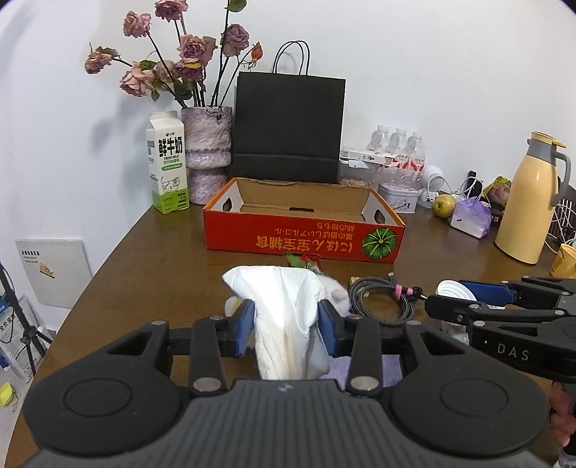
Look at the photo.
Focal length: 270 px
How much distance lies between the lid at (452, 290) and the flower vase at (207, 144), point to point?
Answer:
Around 22.0 inches
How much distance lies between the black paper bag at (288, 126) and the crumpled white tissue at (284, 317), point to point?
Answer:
Around 21.4 inches
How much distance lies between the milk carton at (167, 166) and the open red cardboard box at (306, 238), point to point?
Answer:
Around 14.1 inches
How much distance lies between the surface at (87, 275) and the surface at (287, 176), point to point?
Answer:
Around 32.3 inches
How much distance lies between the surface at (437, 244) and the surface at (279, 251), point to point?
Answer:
Around 14.0 inches
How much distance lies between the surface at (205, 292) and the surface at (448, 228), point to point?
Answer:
Around 24.1 inches
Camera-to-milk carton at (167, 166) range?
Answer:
Around 21.5 inches
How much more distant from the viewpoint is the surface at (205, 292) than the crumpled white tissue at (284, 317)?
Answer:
Around 8.1 inches
